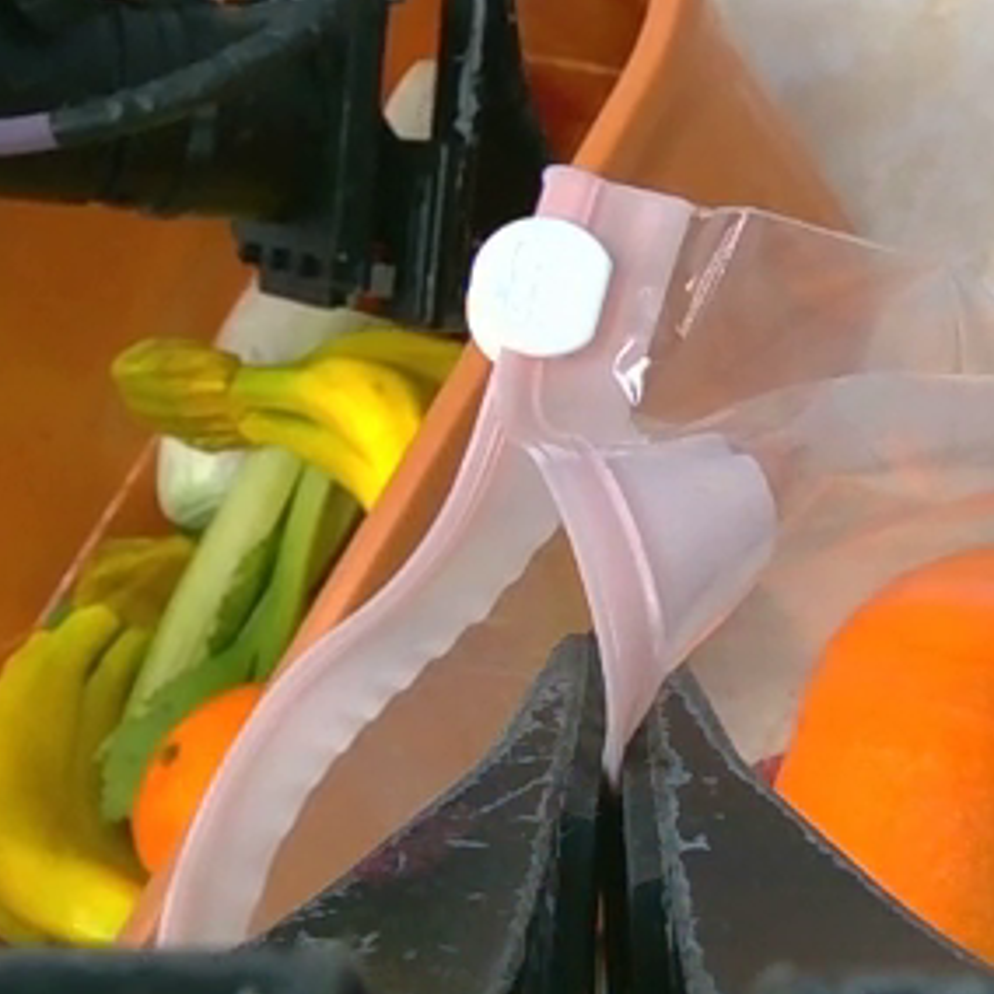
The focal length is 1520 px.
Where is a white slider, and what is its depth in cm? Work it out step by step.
Location: (537, 292)
Edges: (469, 280), (604, 303)
Size in pixels = √((604 - 469)² + (303 - 280)²) = 137 px
True size ≈ 1.5 cm
Distance from the camera = focal length · true size / size in pixels = 1520 · 1.5 / 137 = 16.6 cm
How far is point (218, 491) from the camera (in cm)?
55.9
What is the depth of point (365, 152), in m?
0.402
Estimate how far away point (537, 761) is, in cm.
10.8
